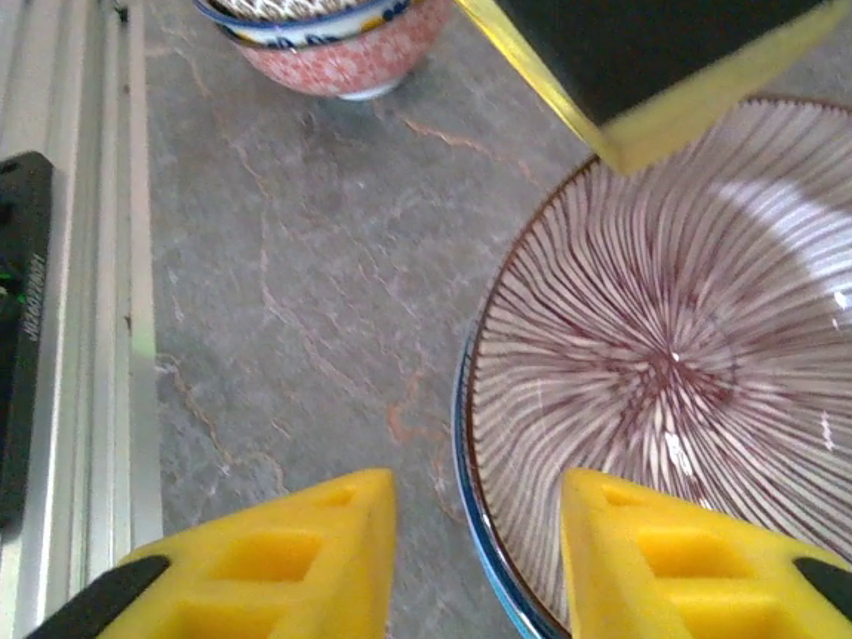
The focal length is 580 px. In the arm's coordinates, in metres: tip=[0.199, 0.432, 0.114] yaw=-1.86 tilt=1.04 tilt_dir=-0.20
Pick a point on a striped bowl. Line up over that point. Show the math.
Striped bowl: pixel (657, 375)
Where the gripper would land: (528, 571)
Error right in the image ≈ 0.039 m
Error up in the image ≈ 0.038 m
Image right, in the arm's axes = (cos(yaw), sin(yaw)) = (cos(-1.86), sin(-1.86)) = (-0.285, -0.958)
Image up, in the arm's axes = (-sin(yaw), cos(yaw)) = (0.958, -0.285)
Move = error right × image right + error up × image up = 0.039 × (-0.285, -0.958) + 0.038 × (0.958, -0.285) = (0.025, -0.048) m
New position = tip + move = (0.199, 0.432) + (0.025, -0.048) = (0.224, 0.384) m
Distance to move = √(0.025² + (-0.048)²) = 0.054 m
Lined up already (within 0.02 m)? 0.054 ≥ 0.02, so no
